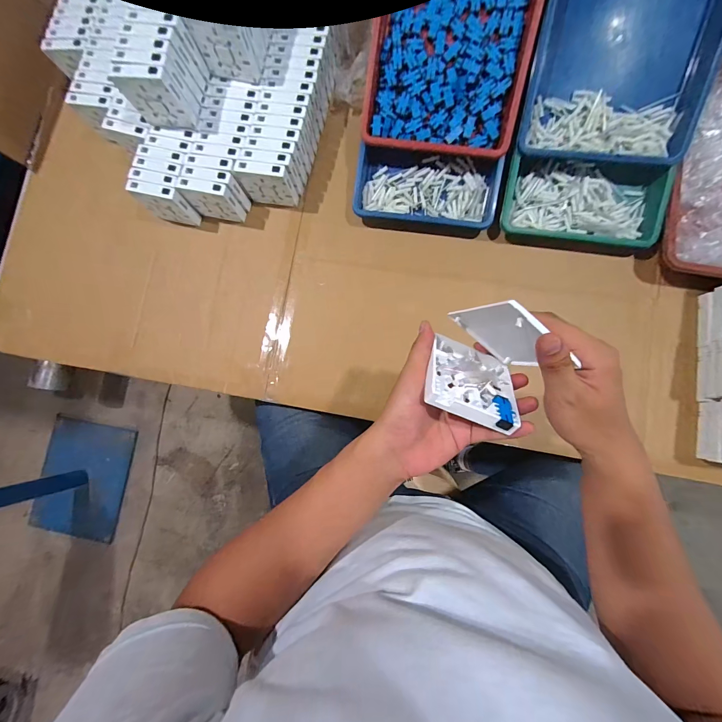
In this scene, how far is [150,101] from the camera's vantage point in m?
0.51

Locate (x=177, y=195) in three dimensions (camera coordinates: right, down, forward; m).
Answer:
(-0.312, -0.282, 0.556)

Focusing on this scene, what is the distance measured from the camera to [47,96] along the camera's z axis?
27.16 inches

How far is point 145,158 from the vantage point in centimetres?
55.6

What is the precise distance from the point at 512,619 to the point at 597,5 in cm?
77.0

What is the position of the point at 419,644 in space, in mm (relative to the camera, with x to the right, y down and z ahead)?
(37, 179, 206)

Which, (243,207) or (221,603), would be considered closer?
(221,603)

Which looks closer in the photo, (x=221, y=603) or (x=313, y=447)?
(x=221, y=603)

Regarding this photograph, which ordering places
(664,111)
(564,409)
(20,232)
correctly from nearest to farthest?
(564,409) → (664,111) → (20,232)

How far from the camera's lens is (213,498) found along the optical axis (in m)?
1.30

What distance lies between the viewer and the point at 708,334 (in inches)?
19.87

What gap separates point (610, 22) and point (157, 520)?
6.043ft

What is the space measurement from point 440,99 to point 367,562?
658 millimetres

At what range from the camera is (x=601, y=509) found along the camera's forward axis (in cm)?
29.0

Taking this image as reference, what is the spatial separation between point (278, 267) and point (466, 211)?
0.35 m

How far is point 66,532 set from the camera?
4.464 feet

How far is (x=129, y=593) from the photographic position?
127.3 centimetres

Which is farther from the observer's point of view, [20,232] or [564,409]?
[20,232]

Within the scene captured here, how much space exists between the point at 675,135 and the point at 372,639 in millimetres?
744

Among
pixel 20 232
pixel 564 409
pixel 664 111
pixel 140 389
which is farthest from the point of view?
pixel 140 389

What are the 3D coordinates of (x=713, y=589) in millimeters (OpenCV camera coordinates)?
(1254, 814, 1161)

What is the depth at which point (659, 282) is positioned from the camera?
53.9cm

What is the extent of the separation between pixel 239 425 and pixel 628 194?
1.33 m
